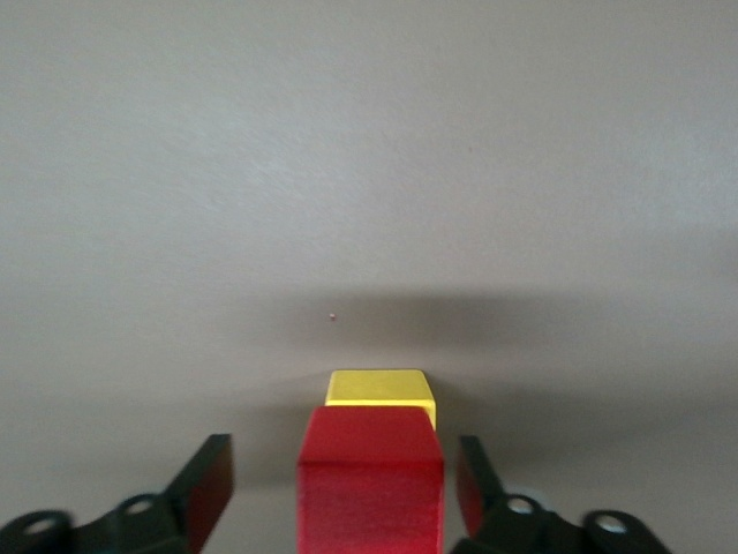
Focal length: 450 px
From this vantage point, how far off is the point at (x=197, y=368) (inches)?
9.4
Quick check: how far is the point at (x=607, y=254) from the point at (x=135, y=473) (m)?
0.283
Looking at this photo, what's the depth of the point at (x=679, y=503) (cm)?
25.3
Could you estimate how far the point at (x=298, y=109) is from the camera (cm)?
22.3
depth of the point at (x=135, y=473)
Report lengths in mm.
246
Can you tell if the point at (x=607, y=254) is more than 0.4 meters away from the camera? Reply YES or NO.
NO
